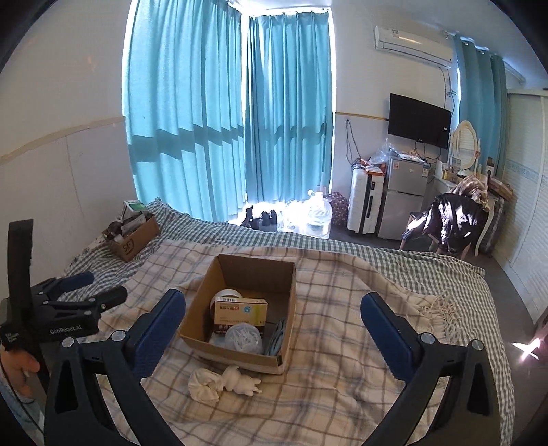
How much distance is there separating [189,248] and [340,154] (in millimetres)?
1897

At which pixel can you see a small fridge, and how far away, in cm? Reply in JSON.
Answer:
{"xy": [406, 202], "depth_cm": 167.7}

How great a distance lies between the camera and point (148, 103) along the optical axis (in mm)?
855

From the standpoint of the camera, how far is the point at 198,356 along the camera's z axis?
368mm

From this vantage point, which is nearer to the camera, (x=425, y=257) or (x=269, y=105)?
(x=425, y=257)

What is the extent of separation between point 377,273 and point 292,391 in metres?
0.346

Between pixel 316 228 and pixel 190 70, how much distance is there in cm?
162.3

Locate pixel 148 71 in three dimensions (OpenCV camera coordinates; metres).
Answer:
(-0.693, -0.874, 0.759)

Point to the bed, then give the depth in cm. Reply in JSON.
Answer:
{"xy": [394, 261], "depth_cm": 58.4}

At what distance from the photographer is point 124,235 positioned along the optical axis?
0.634 m

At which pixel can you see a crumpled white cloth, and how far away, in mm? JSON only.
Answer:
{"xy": [204, 385], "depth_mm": 283}

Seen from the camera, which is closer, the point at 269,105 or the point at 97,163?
the point at 97,163

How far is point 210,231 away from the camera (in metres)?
0.762

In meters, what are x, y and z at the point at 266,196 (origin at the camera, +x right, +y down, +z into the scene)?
(-0.085, -0.411, 2.571)

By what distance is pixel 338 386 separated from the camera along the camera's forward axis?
0.299 metres

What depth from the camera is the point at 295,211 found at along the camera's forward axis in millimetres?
2037

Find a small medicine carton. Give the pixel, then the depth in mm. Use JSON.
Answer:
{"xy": [240, 314], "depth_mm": 389}

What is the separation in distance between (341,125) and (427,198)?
3.769 ft

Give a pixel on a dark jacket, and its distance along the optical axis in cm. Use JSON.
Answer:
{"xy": [449, 220], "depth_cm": 95.7}

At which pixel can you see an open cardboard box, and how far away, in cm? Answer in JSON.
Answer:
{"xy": [240, 359], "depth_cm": 30.1}

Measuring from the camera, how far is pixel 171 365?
0.338m

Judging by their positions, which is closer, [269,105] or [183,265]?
[183,265]

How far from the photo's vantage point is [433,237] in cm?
113.8
